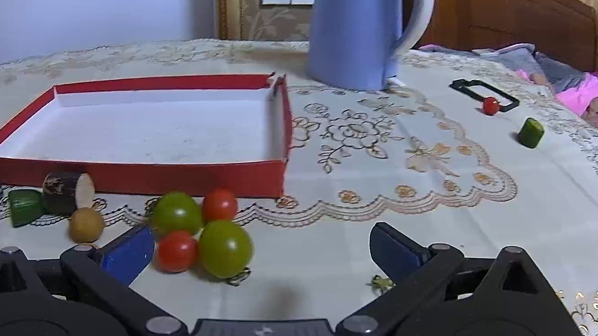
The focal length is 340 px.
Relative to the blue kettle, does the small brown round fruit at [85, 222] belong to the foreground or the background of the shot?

The foreground.

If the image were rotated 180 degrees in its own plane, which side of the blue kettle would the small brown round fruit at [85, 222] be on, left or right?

Right.

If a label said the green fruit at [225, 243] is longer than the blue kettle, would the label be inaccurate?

Yes.

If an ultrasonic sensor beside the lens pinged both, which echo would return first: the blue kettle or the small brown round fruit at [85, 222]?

The small brown round fruit.

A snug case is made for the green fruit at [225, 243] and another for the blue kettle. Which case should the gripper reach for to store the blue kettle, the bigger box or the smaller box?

The bigger box.

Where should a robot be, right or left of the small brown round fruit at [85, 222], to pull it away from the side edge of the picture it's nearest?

Right.

